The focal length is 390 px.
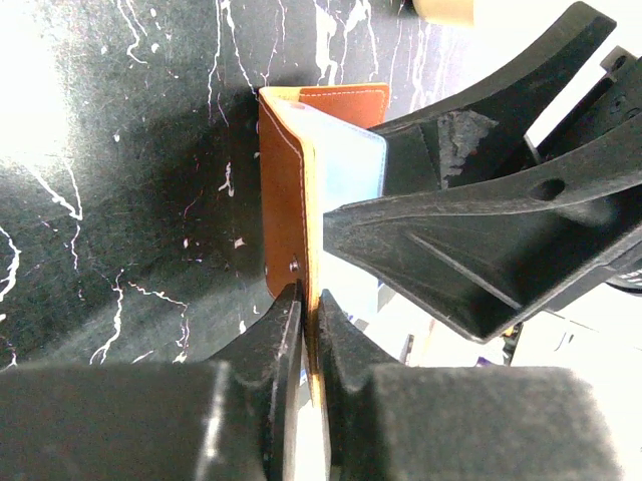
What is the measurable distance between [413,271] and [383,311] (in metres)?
0.350

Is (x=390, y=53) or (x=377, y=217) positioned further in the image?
(x=390, y=53)

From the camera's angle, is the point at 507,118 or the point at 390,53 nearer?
the point at 507,118

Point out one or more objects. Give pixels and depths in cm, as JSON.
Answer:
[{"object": "card holder", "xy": [286, 200], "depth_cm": 13.1}]

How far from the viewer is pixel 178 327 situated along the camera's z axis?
0.174 m

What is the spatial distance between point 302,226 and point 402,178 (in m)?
0.085

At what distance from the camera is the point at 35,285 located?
113 mm

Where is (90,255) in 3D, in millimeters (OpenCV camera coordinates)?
(-71, 4, 125)

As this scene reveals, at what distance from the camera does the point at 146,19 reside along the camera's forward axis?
11.2cm

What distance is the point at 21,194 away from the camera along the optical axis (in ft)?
0.333

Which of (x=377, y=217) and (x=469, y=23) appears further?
(x=469, y=23)

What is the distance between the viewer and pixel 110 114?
11.4 cm

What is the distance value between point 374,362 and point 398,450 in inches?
2.01

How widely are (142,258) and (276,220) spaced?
5.1 cm

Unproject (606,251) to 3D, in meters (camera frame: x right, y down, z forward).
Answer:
(0.086, 0.002, 0.114)

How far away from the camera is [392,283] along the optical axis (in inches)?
5.96

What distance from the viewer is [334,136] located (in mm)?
148

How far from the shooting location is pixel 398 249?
0.476 ft
